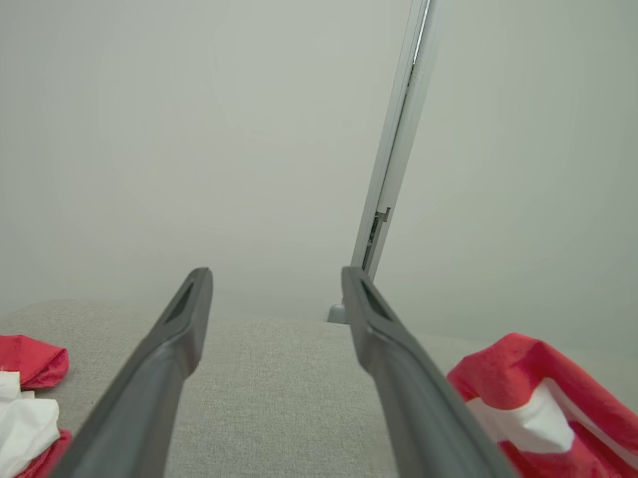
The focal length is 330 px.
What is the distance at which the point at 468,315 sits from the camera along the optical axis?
0.870m

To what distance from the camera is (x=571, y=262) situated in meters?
0.863

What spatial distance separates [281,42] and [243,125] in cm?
17.0

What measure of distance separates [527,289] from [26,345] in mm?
1000

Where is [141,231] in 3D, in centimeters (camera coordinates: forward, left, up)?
(69.3, 39.7, 1.8)

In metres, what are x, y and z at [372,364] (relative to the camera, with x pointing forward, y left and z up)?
(0.080, -0.013, -0.031)

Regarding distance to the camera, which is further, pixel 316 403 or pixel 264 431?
pixel 316 403

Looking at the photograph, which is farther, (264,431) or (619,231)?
(619,231)

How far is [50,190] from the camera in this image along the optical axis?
63.8 centimetres

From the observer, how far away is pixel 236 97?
0.647 meters

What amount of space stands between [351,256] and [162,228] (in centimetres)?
43.9

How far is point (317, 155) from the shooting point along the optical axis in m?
0.705

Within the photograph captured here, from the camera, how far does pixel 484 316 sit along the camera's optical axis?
87.8cm

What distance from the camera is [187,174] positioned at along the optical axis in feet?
2.213

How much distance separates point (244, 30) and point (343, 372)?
626 millimetres

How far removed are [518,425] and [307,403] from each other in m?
0.167

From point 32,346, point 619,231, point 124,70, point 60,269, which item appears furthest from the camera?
point 619,231

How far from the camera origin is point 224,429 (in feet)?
0.830

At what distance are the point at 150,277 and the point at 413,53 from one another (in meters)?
0.741

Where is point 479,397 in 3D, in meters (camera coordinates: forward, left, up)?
(0.233, -0.112, -0.111)

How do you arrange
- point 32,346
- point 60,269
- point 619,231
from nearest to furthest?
point 32,346
point 60,269
point 619,231

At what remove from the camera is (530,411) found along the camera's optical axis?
215 millimetres

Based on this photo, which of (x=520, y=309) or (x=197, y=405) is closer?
(x=197, y=405)
